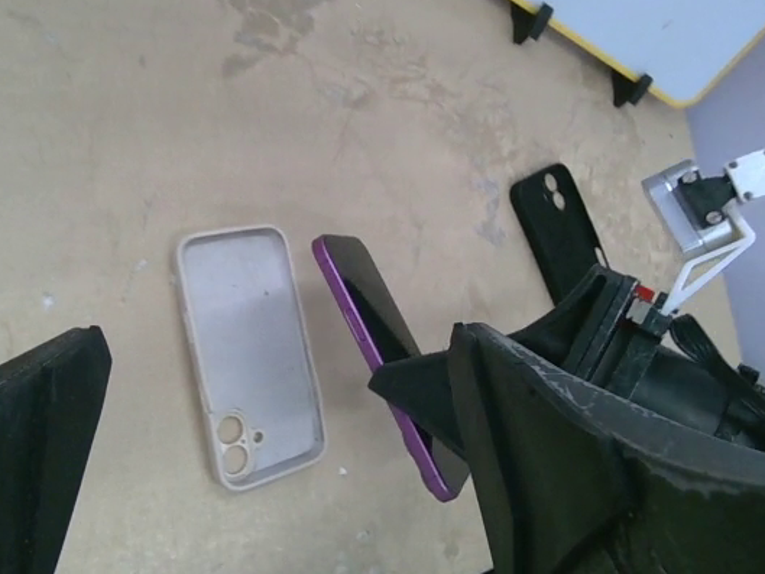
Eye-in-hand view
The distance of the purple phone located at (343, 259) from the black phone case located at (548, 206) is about 28.8 cm.
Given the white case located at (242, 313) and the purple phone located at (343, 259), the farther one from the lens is the white case.
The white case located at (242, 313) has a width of 7.3 cm.
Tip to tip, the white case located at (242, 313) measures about 15.4 cm.
